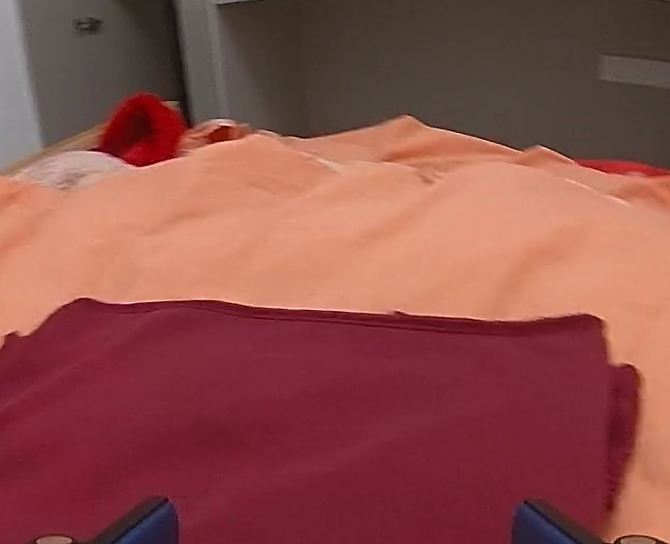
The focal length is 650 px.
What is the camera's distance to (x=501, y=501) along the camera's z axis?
0.867 feet

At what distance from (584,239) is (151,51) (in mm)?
2196

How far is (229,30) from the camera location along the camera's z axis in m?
1.890

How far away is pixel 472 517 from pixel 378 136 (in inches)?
38.95

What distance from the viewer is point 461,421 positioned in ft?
1.061

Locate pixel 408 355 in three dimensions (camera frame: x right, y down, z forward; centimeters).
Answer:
(4.4, 5.0, 38.8)

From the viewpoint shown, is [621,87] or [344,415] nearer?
[344,415]

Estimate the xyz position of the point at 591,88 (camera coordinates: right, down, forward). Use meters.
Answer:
(0.835, -0.622, 1.994)

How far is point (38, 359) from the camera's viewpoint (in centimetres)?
42.5

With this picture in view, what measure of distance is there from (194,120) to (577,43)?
1227mm

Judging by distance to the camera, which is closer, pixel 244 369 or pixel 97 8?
pixel 244 369

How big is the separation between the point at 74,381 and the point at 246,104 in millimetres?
1744

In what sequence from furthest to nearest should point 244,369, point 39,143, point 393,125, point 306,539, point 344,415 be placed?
1. point 39,143
2. point 393,125
3. point 244,369
4. point 344,415
5. point 306,539

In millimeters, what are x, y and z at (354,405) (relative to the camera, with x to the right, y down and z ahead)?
(11, 72, 351)

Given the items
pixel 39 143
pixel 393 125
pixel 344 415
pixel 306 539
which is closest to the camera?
pixel 306 539

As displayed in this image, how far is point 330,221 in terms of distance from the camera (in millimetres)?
576

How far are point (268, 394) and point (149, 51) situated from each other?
2264 mm

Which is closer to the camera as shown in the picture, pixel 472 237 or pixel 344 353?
pixel 344 353

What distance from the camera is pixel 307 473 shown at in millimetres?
303

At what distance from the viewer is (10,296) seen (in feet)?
1.817

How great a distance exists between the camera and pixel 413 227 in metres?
0.555

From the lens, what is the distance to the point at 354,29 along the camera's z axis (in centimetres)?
220.1

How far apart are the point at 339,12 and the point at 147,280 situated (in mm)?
1899
